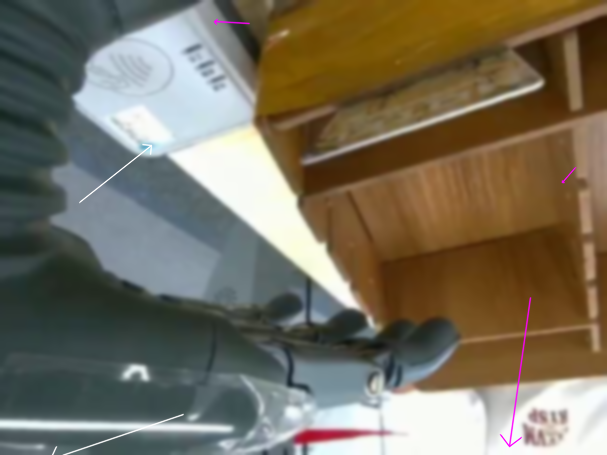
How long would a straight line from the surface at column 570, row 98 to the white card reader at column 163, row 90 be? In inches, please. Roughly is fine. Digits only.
6
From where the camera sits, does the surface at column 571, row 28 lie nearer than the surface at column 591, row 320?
yes
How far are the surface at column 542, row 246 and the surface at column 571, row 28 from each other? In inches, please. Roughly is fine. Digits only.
5
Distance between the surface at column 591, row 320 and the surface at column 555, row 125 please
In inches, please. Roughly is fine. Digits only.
4
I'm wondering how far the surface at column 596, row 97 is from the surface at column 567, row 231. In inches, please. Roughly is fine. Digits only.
3
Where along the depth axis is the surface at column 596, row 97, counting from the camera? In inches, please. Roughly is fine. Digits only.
5
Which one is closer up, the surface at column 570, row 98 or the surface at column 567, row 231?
surface at column 570, row 98
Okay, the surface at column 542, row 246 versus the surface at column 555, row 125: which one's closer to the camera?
surface at column 555, row 125
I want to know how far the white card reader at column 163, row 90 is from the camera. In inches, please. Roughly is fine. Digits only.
7
